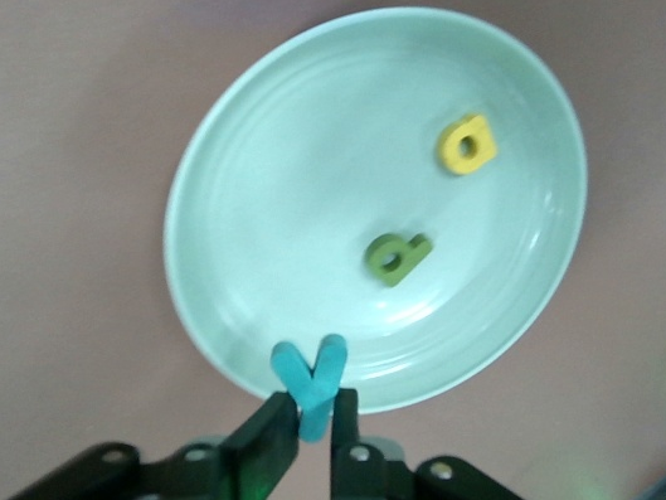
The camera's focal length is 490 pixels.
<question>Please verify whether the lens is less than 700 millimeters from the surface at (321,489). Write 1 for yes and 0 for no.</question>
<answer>1</answer>
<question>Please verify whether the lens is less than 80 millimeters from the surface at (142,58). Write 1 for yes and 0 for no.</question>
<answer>0</answer>
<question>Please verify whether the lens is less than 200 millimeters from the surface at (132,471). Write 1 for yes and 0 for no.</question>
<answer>1</answer>
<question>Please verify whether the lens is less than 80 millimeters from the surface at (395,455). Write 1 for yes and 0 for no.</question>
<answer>0</answer>
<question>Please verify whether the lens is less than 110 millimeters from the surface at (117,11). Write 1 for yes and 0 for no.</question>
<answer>0</answer>
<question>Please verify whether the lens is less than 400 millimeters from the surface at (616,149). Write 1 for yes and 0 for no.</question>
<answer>1</answer>
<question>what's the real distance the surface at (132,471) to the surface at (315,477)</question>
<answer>230 millimeters</answer>
